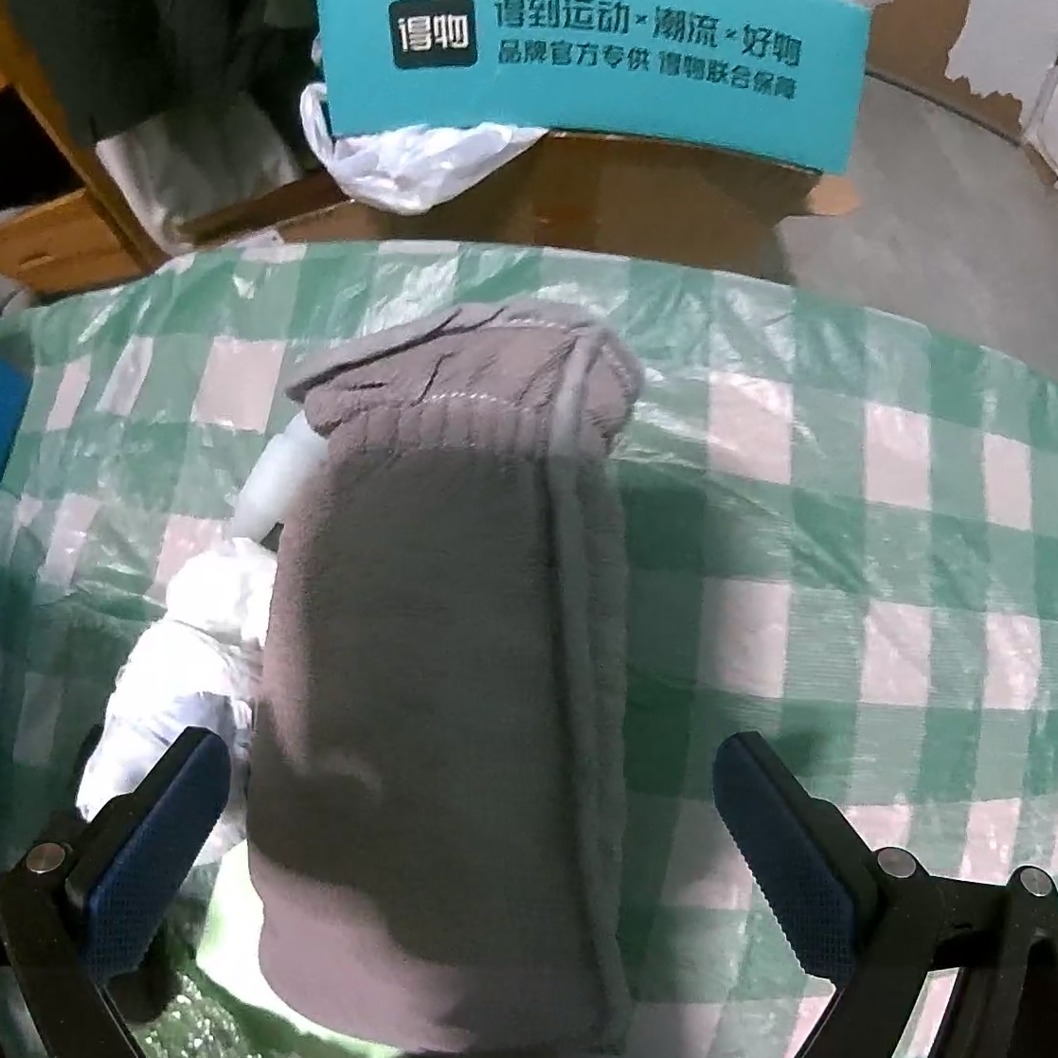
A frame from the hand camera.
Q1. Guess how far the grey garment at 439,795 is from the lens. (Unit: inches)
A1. 5.0

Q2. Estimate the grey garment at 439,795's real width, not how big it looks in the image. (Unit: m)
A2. 0.088

